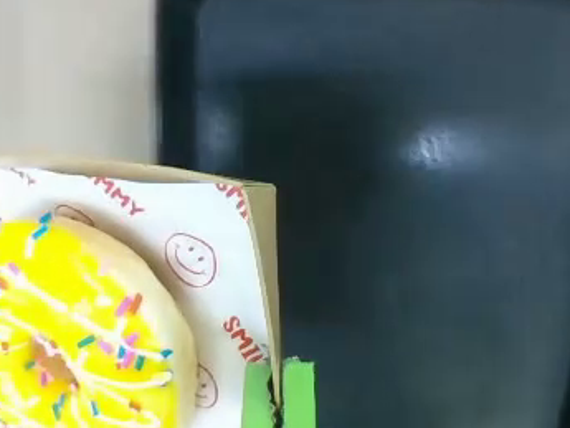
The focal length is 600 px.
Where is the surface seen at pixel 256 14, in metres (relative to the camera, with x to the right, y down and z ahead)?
(-0.016, -0.118, 0.342)

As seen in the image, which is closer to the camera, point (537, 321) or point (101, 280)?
point (101, 280)

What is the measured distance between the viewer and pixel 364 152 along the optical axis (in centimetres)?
35.1

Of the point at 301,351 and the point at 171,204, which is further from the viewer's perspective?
the point at 301,351

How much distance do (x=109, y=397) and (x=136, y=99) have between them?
25.1 centimetres

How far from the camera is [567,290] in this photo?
1.153ft

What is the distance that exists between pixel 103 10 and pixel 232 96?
10.3 cm

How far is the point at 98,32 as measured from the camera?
360 millimetres

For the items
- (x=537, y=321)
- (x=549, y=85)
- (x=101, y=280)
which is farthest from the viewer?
(x=537, y=321)

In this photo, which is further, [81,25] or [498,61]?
[81,25]

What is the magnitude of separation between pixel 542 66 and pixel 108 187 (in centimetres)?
27.5

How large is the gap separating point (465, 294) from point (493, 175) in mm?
76

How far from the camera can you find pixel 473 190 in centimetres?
34.7

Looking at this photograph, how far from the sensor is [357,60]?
340 millimetres

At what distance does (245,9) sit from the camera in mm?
342

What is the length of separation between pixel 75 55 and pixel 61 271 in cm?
26.1

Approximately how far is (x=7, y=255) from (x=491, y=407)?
0.334 m

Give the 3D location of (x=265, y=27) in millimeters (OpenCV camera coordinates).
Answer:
(-11, -110, 343)

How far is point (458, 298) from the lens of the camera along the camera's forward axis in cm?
36.2

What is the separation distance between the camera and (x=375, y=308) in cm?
37.0

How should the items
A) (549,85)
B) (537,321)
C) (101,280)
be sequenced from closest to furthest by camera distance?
(101,280)
(549,85)
(537,321)

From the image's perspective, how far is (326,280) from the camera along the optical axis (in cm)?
37.0

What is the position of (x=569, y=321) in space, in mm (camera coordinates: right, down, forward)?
(185, 68, 356)
